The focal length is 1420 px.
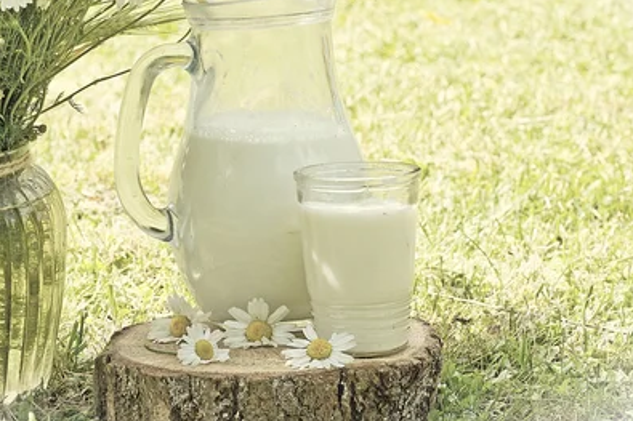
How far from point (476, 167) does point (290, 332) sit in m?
1.79

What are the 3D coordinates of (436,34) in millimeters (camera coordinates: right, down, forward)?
(488, -716, 5780)

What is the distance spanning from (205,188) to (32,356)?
0.45 metres

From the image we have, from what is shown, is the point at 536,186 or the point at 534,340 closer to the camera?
the point at 534,340

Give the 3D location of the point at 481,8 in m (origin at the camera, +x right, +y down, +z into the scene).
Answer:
(0.71, -0.87, 6.13)

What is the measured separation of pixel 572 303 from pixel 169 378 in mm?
1151

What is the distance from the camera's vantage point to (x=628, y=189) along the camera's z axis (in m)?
3.97

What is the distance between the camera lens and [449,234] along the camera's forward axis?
356cm

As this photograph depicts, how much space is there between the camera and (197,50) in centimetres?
247

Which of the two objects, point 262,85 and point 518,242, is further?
point 518,242

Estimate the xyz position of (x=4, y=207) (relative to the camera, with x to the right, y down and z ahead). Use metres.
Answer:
(-0.53, -0.01, 2.42)

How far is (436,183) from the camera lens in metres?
4.01

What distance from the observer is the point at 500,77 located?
5.18m

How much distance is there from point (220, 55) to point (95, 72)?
3.13m

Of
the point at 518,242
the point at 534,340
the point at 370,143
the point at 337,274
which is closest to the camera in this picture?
the point at 337,274

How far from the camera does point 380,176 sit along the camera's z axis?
2326mm

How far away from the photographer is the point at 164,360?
239 cm

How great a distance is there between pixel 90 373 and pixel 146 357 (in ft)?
1.27

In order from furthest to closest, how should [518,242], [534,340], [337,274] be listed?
[518,242], [534,340], [337,274]

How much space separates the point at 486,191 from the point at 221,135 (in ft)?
5.33

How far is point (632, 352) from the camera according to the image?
116 inches

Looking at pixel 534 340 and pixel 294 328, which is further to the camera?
pixel 534 340

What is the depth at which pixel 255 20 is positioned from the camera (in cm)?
240
